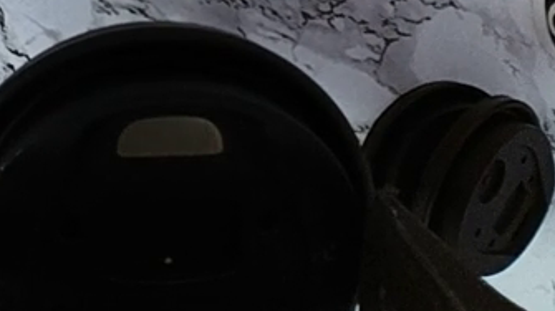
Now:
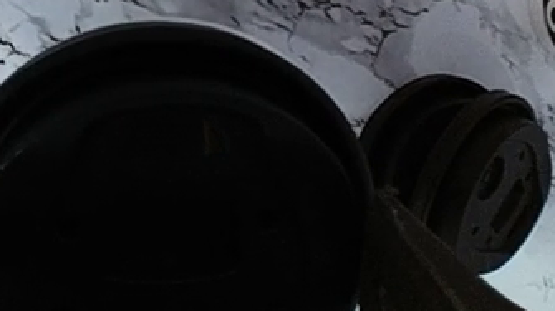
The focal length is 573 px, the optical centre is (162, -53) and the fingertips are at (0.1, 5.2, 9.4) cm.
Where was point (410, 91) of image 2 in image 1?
[413, 98]
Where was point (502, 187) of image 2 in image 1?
[504, 190]
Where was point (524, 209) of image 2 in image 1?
[527, 212]
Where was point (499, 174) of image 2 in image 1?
[500, 177]
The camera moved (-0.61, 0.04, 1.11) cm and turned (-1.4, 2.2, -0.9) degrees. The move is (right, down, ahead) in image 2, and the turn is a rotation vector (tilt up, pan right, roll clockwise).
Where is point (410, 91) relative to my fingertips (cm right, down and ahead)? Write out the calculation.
Same point in image 1: (413, 98)
Lens distortion: large, but it has little effect on this depth
Corrected for the turn = (413, 98) rotated by (1.4, -2.2, 0.9) degrees = (384, 85)
Shift in x = 384 - 410 = -26 px
Pixels from centre = 384 - 162 = 222 px
Depth = (focal length * move right - pixels from centre * move ahead) / shift = (573 * (-0.61) - 222 * 1.11) / (-26) = (-349.53 - 246.42) / (-26) = -595.95 / (-26) = 22.9 cm
Right of the camera ≈ 10.8 cm
Down from the camera ≈ 6.3 cm
Offset = (right, down, depth) - fingertips = (10.8, 6.3, 22.9) - (0.1, 5.2, 9.4) = (10.7, 1.1, 13.5) cm
If I closed now, would that point be between the fingertips? no
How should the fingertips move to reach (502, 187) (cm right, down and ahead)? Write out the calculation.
Same point in image 1: (504, 190)
Lens distortion: large, but it has little effect on this depth
Corrected for the turn = (504, 190) rotated by (1.4, -2.2, 0.9) degrees = (468, 174)
Shift in x = 468 - 502 = -34 px
Pixels from centre = 468 - 162 = 306 px
Depth = (focal length * move right - pixels from centre * move ahead) / shift = (573 * (-0.61) - 306 * 1.11) / (-34) = (-349.53 - 339.66) / (-34) = -689.19 / (-34) = 20.3 cm
Right of the camera ≈ 14.8 cm
Down from the camera ≈ 10.4 cm
Offset = (right, down, depth) - fingertips = (14.8, 10.4, 20.3) - (0.1, 5.2, 9.4) = (14.7, 5.2, 10.9) cm
If I closed now, would that point be between the fingertips? no
